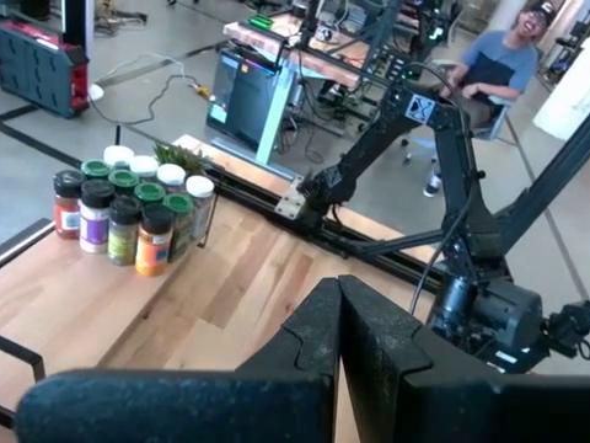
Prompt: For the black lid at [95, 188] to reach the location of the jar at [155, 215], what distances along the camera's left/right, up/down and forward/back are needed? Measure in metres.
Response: Right by 0.088 meters / down by 0.039 meters / back by 0.002 meters

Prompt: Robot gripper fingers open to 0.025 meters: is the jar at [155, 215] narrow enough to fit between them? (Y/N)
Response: N

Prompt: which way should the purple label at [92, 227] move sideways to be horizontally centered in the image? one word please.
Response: Right

